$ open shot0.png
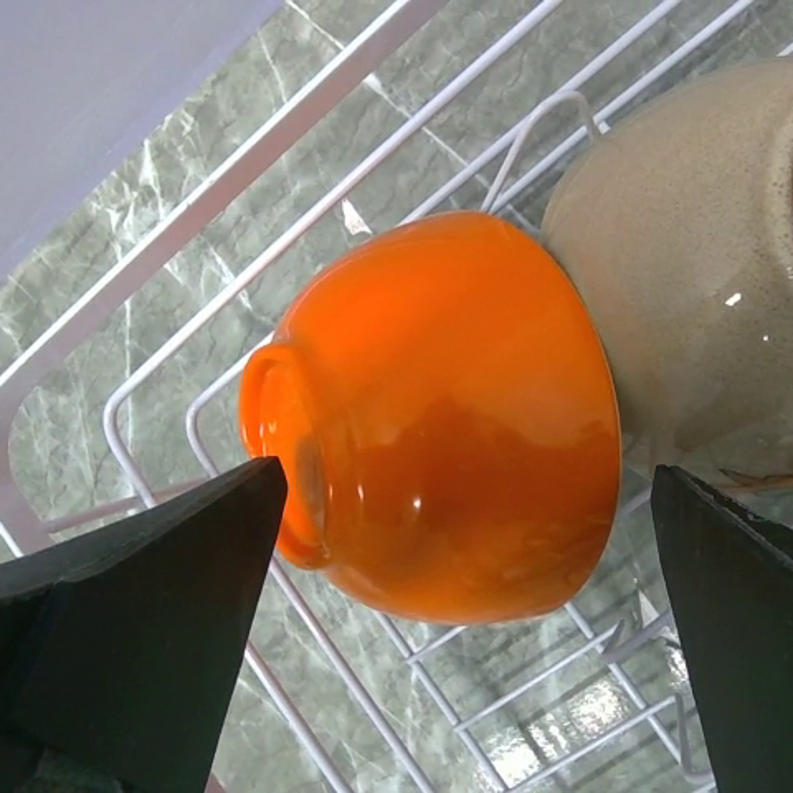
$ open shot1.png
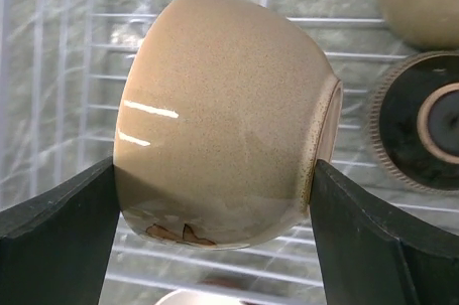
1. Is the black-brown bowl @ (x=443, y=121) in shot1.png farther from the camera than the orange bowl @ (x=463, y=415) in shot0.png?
yes
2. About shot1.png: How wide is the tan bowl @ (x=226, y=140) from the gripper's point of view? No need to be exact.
8 centimeters
